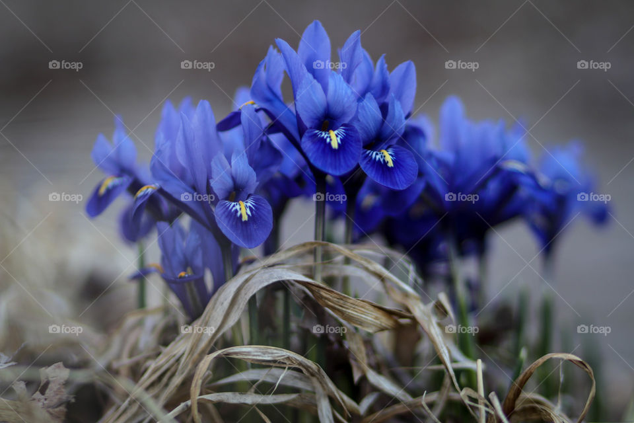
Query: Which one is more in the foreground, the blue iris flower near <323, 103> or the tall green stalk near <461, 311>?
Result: Between the blue iris flower near <323, 103> and the tall green stalk near <461, 311>, the one that comes first in depth is the blue iris flower.
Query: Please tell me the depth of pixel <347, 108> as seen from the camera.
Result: The photo places pixel <347, 108> at a depth of 8.1 inches.
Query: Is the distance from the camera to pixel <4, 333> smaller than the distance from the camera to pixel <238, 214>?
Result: nope
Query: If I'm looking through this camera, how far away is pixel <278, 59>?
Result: The range from the camera to pixel <278, 59> is 8.4 inches.
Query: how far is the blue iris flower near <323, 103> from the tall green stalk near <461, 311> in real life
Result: In the real scene, the tall green stalk near <461, 311> and the blue iris flower near <323, 103> are separated by 4.0 inches, point to point.
